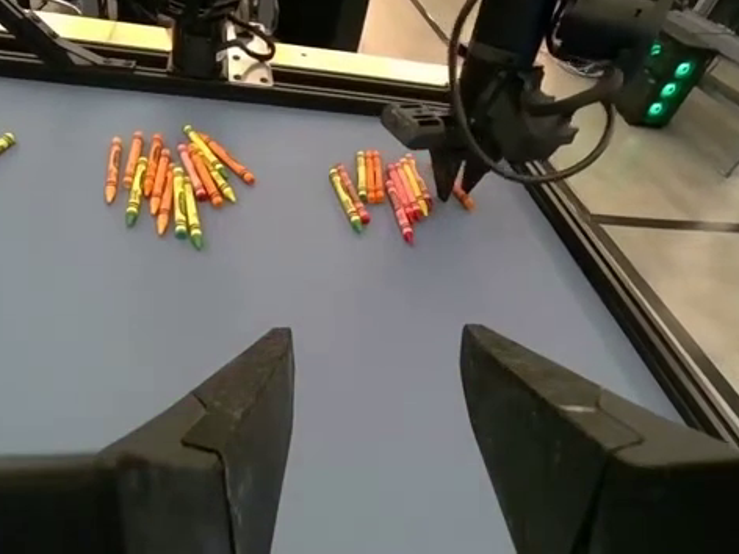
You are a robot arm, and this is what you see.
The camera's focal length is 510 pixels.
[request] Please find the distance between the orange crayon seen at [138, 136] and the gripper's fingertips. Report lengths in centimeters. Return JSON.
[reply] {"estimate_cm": 44.2}
